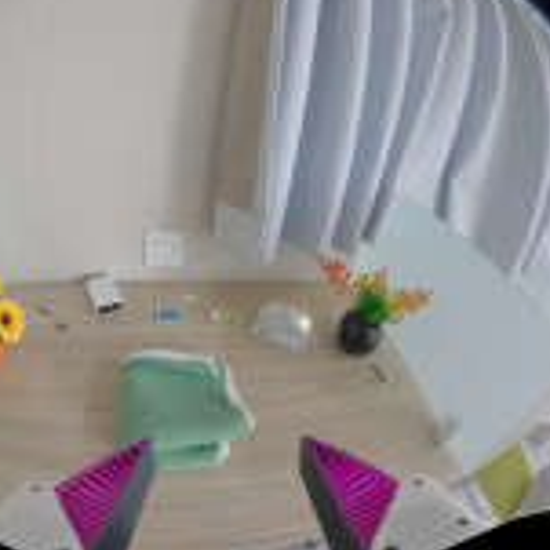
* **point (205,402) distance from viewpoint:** 43.2 cm
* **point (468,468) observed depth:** 45.1 cm
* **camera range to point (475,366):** 49.6 cm
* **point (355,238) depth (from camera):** 73.3 cm
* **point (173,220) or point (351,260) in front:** Point (173,220)
